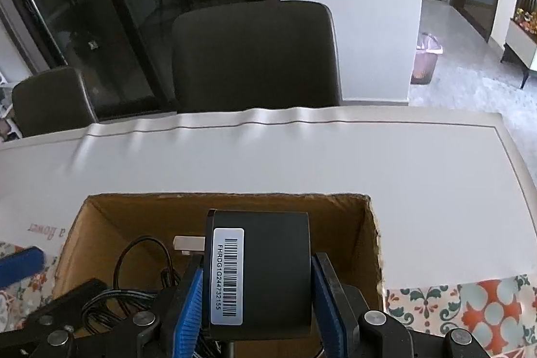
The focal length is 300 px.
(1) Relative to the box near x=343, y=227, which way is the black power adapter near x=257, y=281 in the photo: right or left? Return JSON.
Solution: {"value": "left"}
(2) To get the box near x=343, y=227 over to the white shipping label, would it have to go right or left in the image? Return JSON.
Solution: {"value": "left"}
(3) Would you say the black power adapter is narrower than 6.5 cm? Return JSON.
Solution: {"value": true}
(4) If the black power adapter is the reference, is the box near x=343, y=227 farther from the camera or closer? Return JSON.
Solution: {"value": "farther"}
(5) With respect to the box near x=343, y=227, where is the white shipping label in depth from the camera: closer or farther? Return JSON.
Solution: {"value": "closer"}
